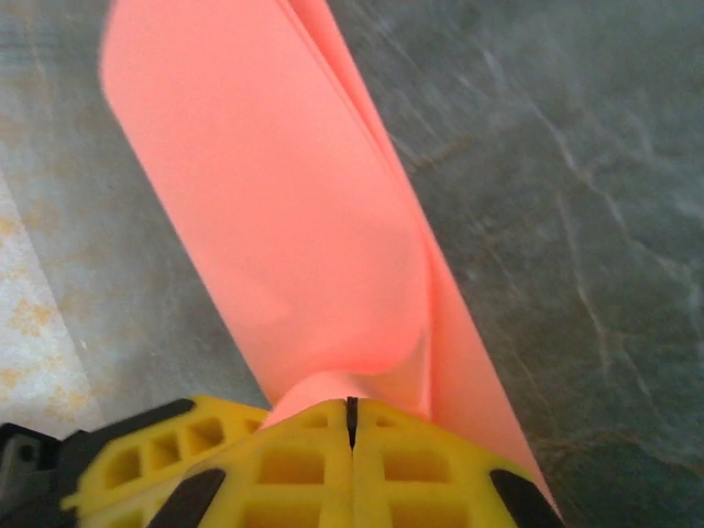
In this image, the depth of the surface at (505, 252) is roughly 6.7cm.
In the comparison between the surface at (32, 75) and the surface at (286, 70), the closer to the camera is the surface at (286, 70).
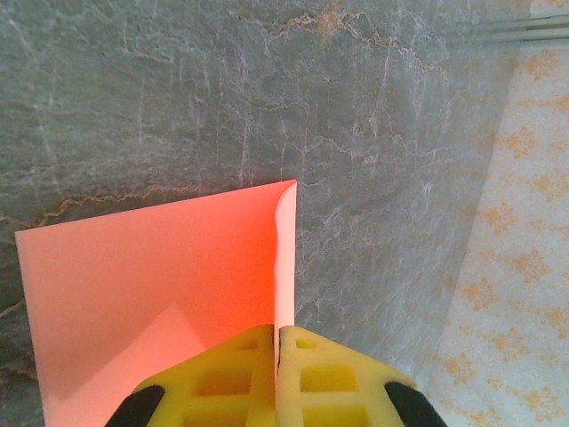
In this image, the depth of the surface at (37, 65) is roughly 6.5cm.
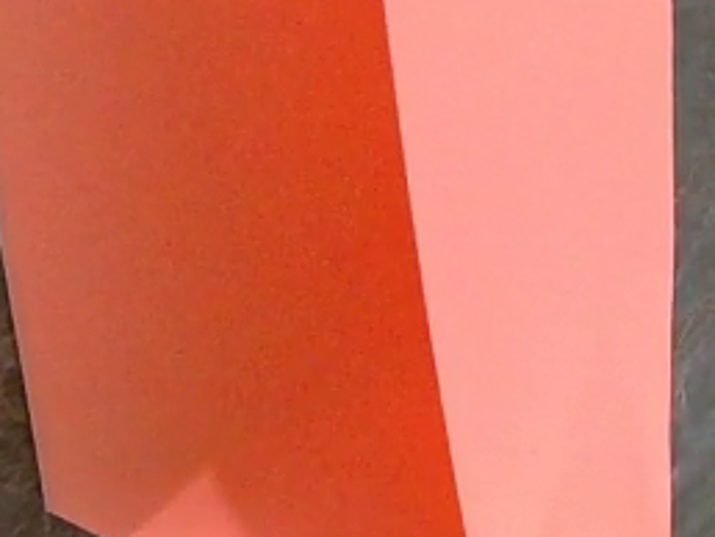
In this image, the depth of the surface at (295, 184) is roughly 8.2cm.
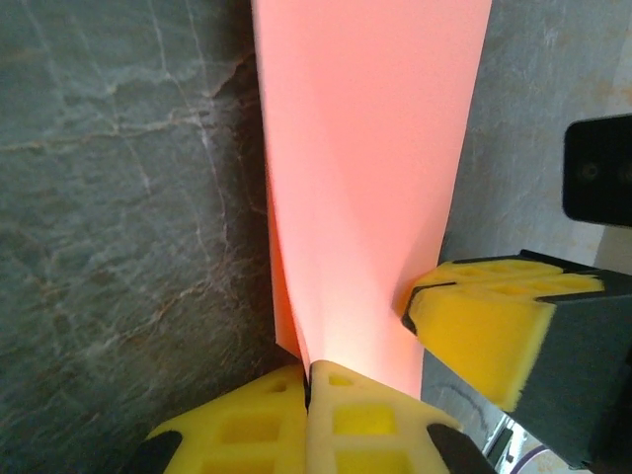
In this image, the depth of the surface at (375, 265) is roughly 11.4cm.
